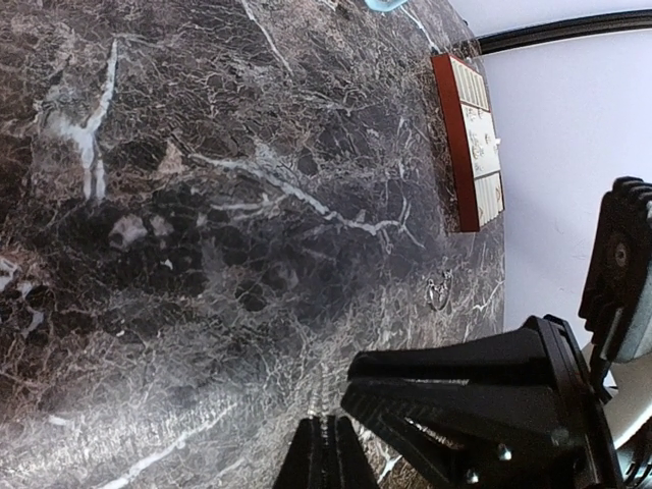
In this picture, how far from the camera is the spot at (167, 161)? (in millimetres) approx. 138 millimetres
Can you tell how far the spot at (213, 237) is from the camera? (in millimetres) approx. 156 millimetres
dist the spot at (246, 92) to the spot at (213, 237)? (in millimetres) approx. 78 millimetres
